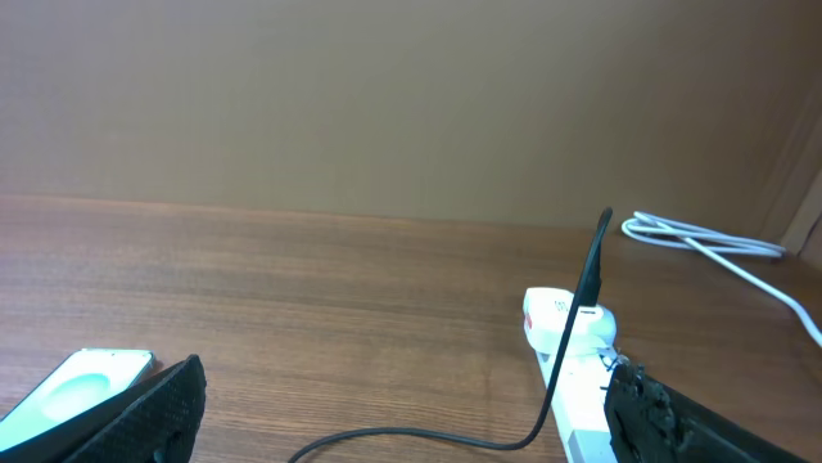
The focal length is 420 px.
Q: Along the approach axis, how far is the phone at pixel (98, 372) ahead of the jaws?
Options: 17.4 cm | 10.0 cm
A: 17.4 cm
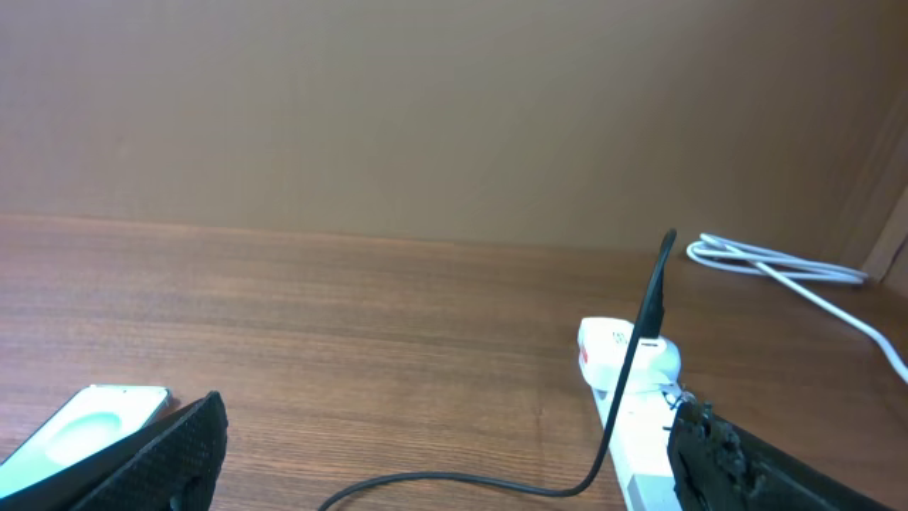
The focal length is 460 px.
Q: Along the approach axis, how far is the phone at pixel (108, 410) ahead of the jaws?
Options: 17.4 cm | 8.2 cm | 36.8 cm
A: 17.4 cm
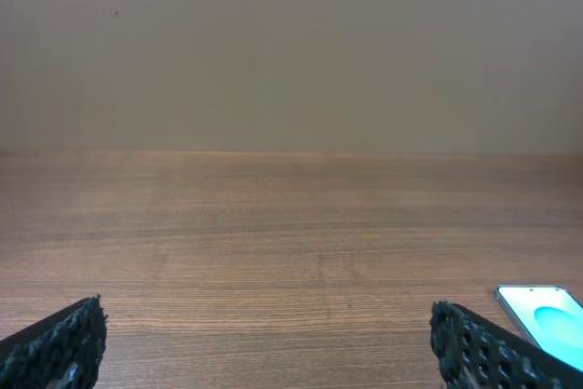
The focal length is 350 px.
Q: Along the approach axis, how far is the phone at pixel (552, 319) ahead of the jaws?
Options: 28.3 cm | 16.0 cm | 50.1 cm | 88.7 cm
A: 16.0 cm
